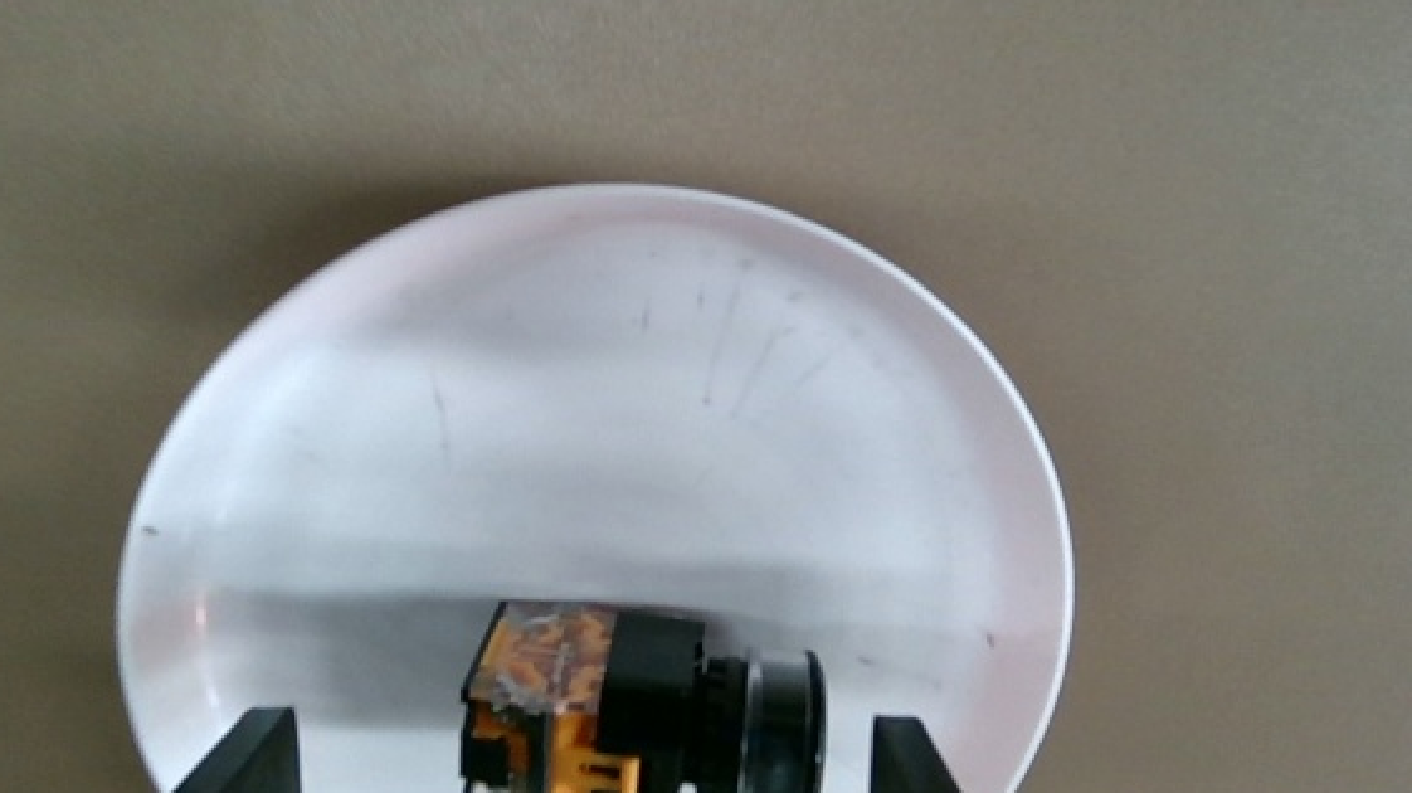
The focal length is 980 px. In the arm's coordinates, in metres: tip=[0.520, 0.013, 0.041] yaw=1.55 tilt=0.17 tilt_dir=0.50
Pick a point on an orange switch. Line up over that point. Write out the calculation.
Orange switch: pixel (633, 718)
Spot straight below the gripper: (591, 695)
Gap right in the image: about 0.007 m
Gap up in the image: about -0.004 m
Image right, in the arm's axes = (cos(yaw), sin(yaw)) = (cos(1.55), sin(1.55)) = (0.021, 1.000)
Image up, in the arm's axes = (-sin(yaw), cos(yaw)) = (-1.000, 0.021)
Move = gap right * image right + gap up * image up = 0.007 * (0.021, 1.000) + (-0.004) * (-1.000, 0.021) = (0.004, 0.007) m
Target = tip + move = (0.520, 0.013) + (0.004, 0.007) = (0.524, 0.020) m
Length of the move = sqrt(0.004^2 + 0.007^2) = 0.008 m
Lined up before the move (within 0.02 m)? 0.008 < 0.02, so yes
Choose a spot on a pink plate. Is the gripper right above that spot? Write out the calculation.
Pink plate: pixel (602, 356)
Spot straight below the gripper: (591, 695)
Gap right in the image: about 0.005 m
Gap up in the image: about 0.056 m
Image right, in the arm's axes = (cos(yaw), sin(yaw)) = (cos(1.55), sin(1.55)) = (0.021, 1.000)
Image up, in the arm's axes = (-sin(yaw), cos(yaw)) = (-1.000, 0.021)
Move = gap right * image right + gap up * image up = 0.005 * (0.021, 1.000) + 0.056 * (-1.000, 0.021) = (-0.056, 0.006) m
Target = tip + move = (0.520, 0.013) + (-0.056, 0.006) = (0.464, 0.019) m
Length of the move = sqrt((-0.056)^2 + 0.006^2) = 0.056 m
Lined up (within 0.02 m)? 0.056 >= 0.02, so no
